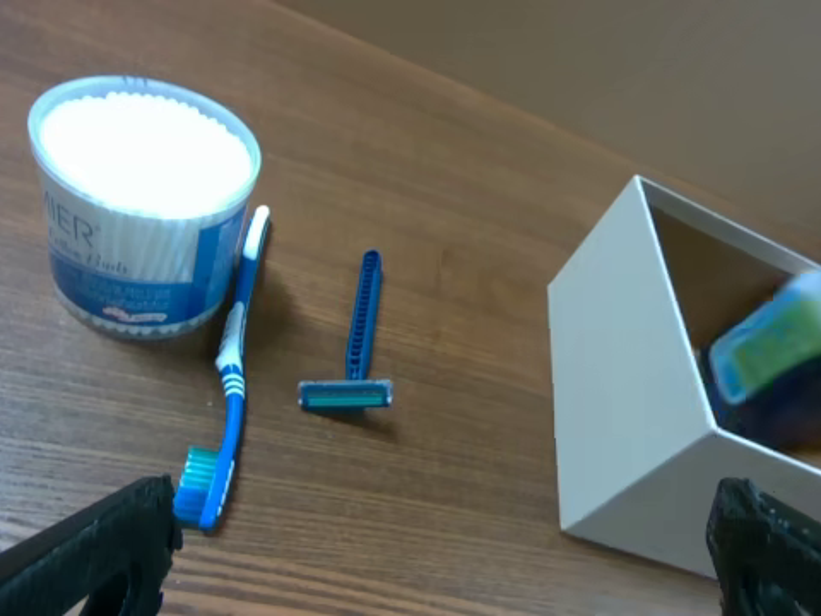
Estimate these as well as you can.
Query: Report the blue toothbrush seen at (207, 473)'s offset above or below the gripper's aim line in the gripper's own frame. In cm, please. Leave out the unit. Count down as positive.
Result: 8
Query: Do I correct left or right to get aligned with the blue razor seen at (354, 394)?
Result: left
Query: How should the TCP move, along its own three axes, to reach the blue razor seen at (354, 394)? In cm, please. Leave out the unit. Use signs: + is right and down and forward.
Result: [-4, 8, 14]
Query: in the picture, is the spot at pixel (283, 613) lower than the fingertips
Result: Yes
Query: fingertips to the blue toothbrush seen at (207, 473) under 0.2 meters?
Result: Yes
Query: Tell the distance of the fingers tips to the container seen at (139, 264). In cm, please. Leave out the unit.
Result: 17
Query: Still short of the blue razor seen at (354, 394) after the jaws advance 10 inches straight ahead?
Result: No
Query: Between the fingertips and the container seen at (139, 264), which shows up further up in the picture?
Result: The container seen at (139, 264)
